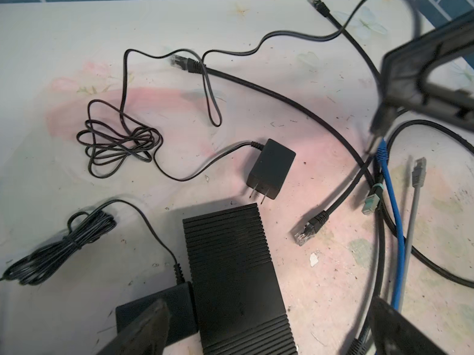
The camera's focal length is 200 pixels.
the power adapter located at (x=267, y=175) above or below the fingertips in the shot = above
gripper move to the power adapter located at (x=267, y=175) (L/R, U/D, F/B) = right by 0.1 in / up by 0.3 in / forward by 5.1 in
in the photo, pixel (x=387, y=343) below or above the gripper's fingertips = below
